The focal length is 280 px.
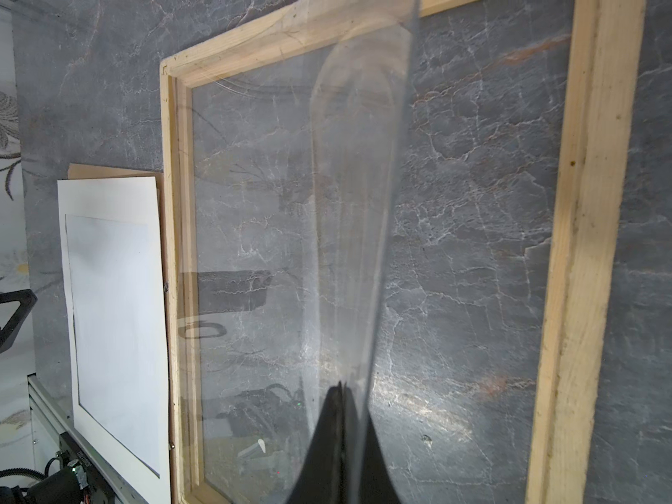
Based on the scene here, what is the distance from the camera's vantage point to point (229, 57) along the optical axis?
0.243 meters

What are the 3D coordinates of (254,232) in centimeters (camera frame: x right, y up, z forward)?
(-7.0, 1.7, 25.0)

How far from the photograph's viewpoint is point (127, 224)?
0.362 metres

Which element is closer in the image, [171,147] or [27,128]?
[171,147]

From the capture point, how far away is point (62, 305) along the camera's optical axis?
1.716ft

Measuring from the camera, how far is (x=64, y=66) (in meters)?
0.426

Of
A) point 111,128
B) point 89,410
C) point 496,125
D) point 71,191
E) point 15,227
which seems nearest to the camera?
point 496,125

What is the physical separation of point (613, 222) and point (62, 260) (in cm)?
68.6

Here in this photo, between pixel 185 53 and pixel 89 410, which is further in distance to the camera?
pixel 89 410

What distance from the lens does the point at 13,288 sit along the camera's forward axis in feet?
2.056

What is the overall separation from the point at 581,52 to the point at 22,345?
3.279 feet

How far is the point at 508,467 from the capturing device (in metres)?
0.164

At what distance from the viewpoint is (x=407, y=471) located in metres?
0.198

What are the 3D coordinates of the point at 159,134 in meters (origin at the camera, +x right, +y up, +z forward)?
(-0.192, 0.121, 0.311)

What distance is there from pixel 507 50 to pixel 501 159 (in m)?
0.052

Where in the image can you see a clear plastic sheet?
(349,218)

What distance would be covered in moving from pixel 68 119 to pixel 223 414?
1.539ft

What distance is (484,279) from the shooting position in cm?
15.9
